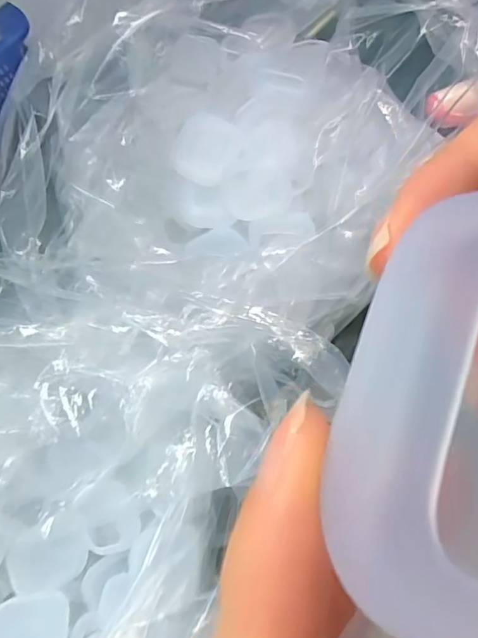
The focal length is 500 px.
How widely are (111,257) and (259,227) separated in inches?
4.51

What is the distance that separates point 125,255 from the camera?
389mm

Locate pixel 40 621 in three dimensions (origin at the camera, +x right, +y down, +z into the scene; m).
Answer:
(-0.136, 0.208, 0.405)

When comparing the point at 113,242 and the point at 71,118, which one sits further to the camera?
the point at 113,242

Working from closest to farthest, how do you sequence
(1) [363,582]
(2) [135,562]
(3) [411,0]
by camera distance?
1. (1) [363,582]
2. (3) [411,0]
3. (2) [135,562]

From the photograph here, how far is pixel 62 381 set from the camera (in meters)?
0.344

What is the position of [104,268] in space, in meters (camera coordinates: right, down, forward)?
(-0.100, -0.041, 0.389)

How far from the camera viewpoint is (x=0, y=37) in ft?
1.873

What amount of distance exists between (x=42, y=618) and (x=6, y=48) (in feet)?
1.857

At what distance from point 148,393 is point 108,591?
0.554 ft

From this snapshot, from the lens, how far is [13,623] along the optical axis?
402mm

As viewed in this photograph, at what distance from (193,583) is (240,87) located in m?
0.379

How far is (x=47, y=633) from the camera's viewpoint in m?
0.403

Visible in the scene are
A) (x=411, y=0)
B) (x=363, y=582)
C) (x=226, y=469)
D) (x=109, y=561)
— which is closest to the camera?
(x=363, y=582)

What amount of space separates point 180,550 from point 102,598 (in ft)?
0.264

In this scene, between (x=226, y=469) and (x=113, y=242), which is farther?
(x=113, y=242)

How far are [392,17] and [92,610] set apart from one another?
0.490m

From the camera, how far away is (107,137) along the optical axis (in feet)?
1.161

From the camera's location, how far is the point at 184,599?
0.361 metres

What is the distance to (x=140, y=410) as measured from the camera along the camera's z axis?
1.144ft

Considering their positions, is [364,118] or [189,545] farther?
[364,118]

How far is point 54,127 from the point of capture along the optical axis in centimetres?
34.6

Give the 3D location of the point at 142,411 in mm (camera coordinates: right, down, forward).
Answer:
(-61, 58, 349)
